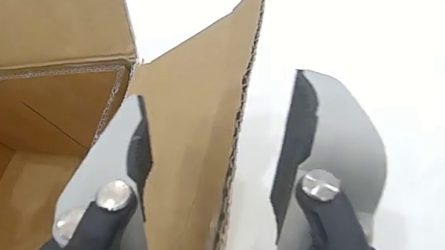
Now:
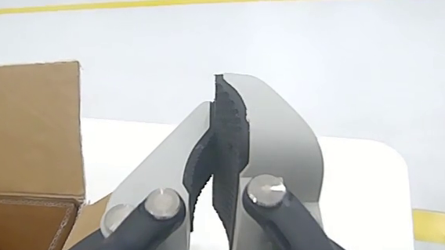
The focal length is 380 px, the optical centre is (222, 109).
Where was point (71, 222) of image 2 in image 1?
[123, 88]
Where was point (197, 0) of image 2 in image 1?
out of view
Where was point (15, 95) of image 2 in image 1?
out of view
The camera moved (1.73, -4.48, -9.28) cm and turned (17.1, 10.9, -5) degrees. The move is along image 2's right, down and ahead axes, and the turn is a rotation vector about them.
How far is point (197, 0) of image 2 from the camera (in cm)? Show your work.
Match in image 1: out of view, so can't triangulate
Depth by eye ≈ 242.1 cm
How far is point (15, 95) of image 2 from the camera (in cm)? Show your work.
Match in image 1: out of view, so can't triangulate
Depth by eye ≈ 32.6 cm
